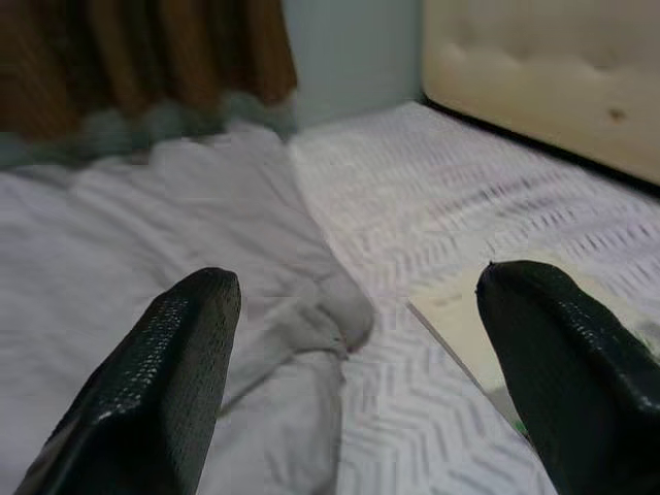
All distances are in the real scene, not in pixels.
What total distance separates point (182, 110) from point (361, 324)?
0.655 meters

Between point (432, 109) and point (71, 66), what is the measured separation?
2.478 feet

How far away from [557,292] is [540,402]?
0.021 m

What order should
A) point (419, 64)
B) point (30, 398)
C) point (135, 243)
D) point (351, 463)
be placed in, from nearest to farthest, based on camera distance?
1. point (351, 463)
2. point (30, 398)
3. point (135, 243)
4. point (419, 64)

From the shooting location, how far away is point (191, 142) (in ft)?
2.801

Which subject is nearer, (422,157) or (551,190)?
(551,190)

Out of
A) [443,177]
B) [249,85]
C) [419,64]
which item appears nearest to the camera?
[443,177]

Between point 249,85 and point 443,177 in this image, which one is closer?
point 443,177

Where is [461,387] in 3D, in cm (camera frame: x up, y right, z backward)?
(-12.9, 11.8, -38.0)

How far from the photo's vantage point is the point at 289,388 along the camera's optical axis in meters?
0.319

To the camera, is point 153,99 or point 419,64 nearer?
point 153,99

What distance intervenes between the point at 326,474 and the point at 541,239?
1.399 ft

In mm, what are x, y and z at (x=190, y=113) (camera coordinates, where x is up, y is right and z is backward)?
(279, -297, -864)

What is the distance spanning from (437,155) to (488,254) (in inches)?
12.65

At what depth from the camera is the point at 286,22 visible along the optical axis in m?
0.881

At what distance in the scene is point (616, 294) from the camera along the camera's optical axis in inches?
17.93

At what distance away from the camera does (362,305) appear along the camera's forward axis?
0.456 metres

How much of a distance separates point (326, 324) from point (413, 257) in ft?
0.715

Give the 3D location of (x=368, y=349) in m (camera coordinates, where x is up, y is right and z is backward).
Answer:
(-0.106, 0.037, -0.431)

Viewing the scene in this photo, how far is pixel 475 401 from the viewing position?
14.40 inches

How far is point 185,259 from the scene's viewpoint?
21.27 inches

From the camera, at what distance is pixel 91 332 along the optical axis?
456mm

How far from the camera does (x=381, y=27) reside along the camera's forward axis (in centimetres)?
94.4
